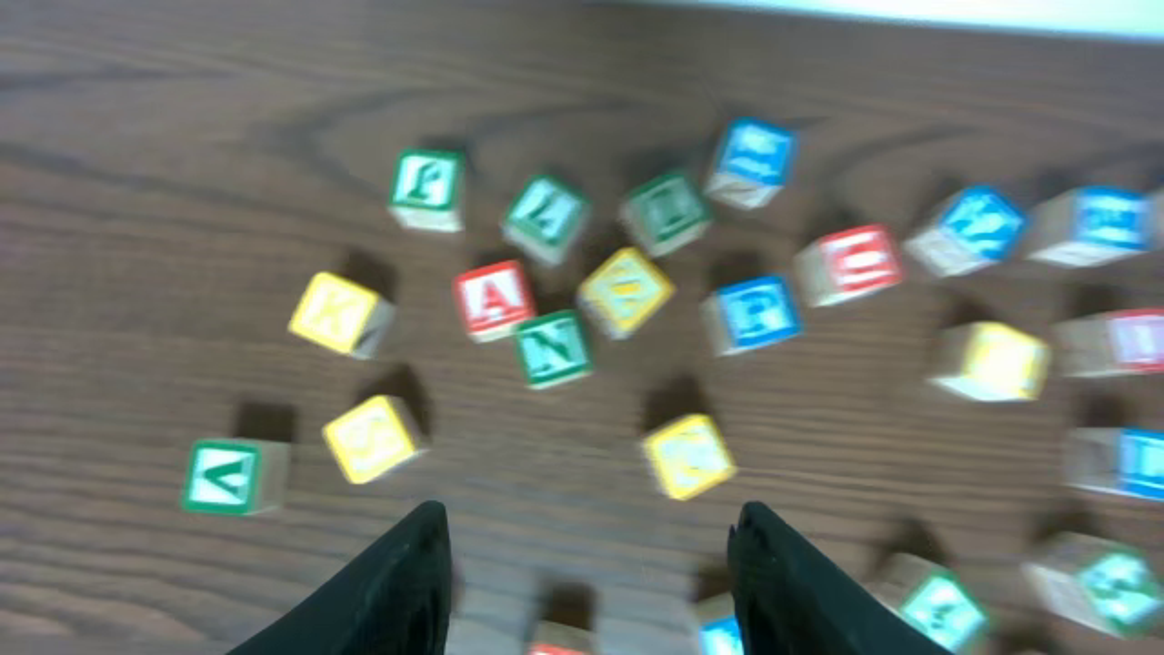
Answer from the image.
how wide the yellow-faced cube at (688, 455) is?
Approximately 3.3 cm
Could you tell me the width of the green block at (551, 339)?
Approximately 3.0 cm
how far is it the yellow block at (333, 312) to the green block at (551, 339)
Approximately 10.1 cm
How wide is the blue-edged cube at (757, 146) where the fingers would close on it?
Approximately 3.7 cm
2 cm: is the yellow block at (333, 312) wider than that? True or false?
True
